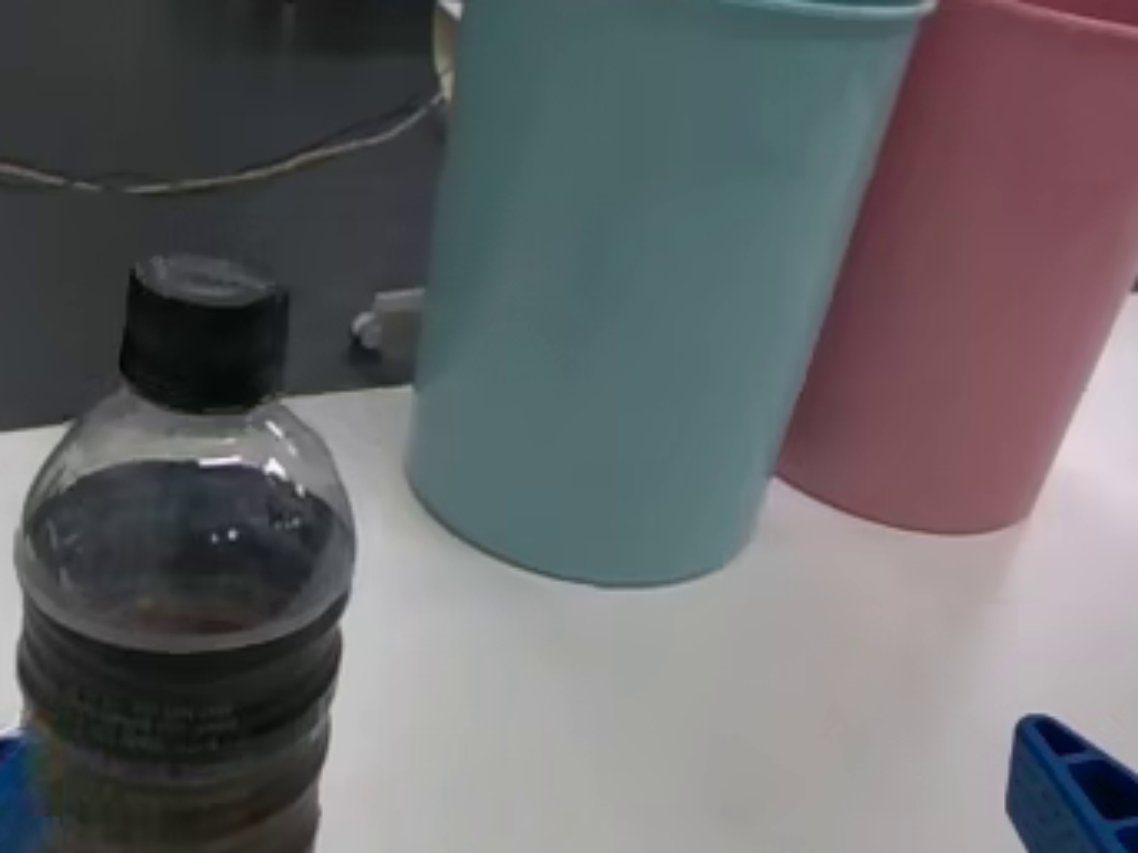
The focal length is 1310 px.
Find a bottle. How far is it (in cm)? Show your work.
Location: (184, 652)
Endpoints: (18, 647), (340, 647)
Span in the image = 340 - 18 = 322 px
Real span ≈ 6.5 cm
Distance = focal length * real span / span in the image = 1310 * 6.5 / 322 = 26.4 cm
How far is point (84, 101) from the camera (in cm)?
340.3
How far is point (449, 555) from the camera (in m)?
0.49
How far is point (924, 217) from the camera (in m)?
0.50
